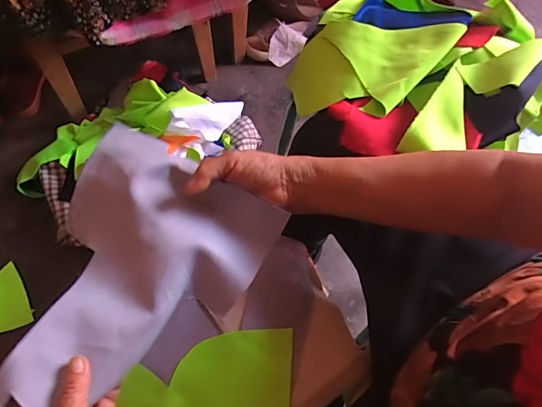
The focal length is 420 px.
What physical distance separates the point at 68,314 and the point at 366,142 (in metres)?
0.35

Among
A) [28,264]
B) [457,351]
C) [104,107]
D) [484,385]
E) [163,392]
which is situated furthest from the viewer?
[104,107]

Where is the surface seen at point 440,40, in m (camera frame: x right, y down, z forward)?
(0.216, -0.207, 0.529)

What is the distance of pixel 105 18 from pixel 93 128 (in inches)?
10.75

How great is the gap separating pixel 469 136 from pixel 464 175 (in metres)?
0.17

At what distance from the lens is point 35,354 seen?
0.35m

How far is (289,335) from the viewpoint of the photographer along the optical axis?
516mm

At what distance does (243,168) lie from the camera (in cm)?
39.5

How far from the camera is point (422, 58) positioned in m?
0.52

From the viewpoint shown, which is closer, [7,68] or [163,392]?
[163,392]

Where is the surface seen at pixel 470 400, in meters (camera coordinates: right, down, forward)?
(0.152, 0.150, 0.318)

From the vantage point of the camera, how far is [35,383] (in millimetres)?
339

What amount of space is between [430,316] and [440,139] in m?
0.20

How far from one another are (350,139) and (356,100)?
0.07m

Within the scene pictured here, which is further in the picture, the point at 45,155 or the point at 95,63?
the point at 95,63

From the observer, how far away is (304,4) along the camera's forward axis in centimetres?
143.4

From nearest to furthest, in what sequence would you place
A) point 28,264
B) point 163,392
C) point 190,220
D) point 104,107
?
point 190,220 → point 163,392 → point 28,264 → point 104,107

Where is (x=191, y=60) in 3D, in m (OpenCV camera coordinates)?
(-0.246, -0.442, 1.285)

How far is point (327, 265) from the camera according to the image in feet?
3.00

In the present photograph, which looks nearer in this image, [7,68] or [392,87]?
[392,87]

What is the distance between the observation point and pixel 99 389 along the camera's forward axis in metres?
0.36

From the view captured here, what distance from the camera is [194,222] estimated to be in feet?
1.37

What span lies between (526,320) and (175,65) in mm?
1186
